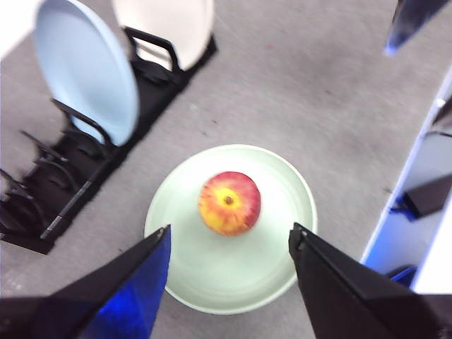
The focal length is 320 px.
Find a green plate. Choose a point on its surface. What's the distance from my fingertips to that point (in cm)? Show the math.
Where the fingertips would meet: at (231, 234), depth ≈ 13.3 cm
Green plate: at (220, 275), depth ≈ 36.8 cm
Ahead = object depth - fingertip depth = 36.8 - 13.3 = 23.5 cm
Right of the fingertips ≈ -1.2 cm
Down from the fingertips ≈ 9.4 cm
Distance = sqrt(ahead^2 + right^2 + down^2) = sqrt(23.5^2 + (-1.2)^2 + 9.4^2) = 25.3 cm
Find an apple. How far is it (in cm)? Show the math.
Pixel: (229, 197)
Edges: (229, 171), (229, 235)
Span in pixels = 235 - 171 = 64 px
Actual span ≈ 6.8 cm
Distance from the camera = focal length * actual span / span in pixels = 320 * 6.8 / 64 = 34.0 cm
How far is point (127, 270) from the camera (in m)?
0.092
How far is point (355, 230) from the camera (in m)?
0.362
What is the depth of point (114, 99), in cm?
43.9
